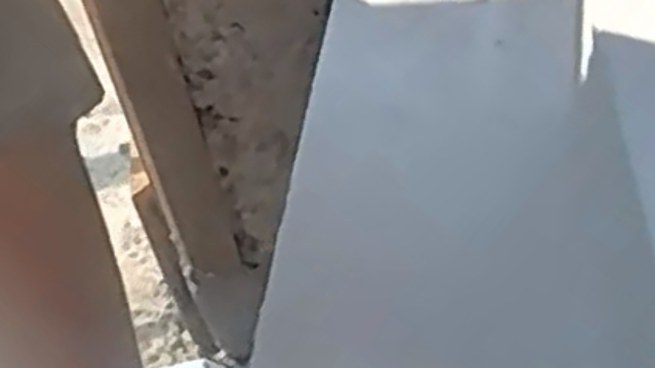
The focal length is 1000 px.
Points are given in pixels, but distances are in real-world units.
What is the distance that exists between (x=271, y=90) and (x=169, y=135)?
8.7cm

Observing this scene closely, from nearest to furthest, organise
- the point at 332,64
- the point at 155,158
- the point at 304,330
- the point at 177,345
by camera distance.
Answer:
the point at 304,330, the point at 332,64, the point at 155,158, the point at 177,345

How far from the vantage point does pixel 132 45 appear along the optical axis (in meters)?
0.724

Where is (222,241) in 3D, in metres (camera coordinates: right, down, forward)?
(-0.090, 0.050, 0.872)

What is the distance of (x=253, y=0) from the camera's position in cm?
71.5

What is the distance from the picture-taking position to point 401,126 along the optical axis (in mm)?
546

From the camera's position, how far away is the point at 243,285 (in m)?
0.918

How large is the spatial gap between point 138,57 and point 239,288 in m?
0.270

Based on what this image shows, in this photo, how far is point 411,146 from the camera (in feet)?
1.740

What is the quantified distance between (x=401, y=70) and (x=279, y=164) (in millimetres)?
253

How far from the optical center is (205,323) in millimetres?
946

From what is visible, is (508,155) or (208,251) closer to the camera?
(508,155)

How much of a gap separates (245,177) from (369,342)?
39.5 centimetres

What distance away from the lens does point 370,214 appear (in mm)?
504

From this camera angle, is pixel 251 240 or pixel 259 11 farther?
pixel 251 240

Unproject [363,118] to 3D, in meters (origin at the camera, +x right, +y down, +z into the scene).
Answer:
(0.020, -0.037, 0.557)

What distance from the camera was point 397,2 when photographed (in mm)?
652

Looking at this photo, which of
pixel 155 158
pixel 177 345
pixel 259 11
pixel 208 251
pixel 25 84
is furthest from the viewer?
pixel 177 345

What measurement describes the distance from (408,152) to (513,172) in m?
0.064

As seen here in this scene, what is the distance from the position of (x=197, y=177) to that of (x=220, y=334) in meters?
0.202

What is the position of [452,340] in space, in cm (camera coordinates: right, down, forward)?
(5.4, 6.8, 42.7)

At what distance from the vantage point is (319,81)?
590 millimetres

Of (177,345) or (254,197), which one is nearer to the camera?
(254,197)
